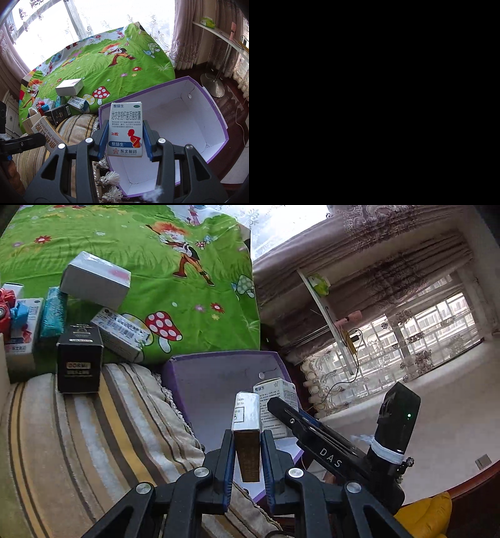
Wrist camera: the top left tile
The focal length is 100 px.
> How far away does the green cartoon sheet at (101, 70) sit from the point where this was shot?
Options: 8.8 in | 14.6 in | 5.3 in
14.6 in
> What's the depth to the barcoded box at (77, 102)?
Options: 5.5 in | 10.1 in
10.1 in
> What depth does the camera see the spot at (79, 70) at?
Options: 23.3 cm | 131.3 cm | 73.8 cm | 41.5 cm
41.5 cm
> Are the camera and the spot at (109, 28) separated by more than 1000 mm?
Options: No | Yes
No
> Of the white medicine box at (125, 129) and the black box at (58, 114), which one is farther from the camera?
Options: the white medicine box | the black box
the black box
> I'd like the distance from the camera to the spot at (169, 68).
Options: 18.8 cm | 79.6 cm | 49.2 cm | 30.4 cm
30.4 cm
